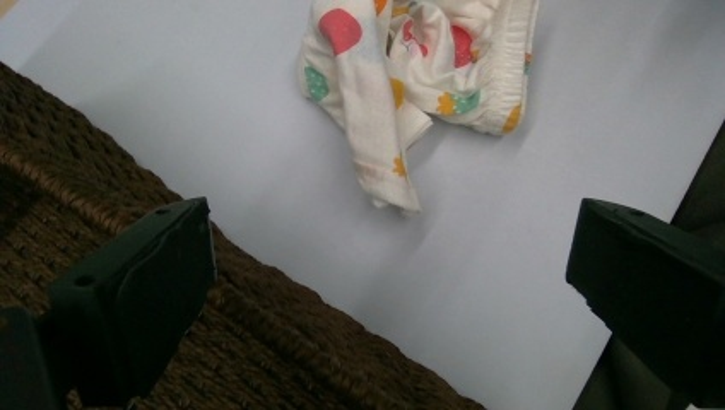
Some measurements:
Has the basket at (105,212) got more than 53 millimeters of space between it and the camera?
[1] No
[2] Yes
[2]
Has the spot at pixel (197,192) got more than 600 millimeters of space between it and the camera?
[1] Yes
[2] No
[2]
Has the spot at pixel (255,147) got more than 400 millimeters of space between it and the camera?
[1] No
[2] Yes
[1]
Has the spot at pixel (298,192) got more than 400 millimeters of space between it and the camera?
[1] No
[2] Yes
[1]
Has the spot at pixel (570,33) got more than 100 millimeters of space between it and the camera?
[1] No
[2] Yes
[2]
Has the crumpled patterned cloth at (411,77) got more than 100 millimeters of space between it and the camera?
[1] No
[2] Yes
[2]
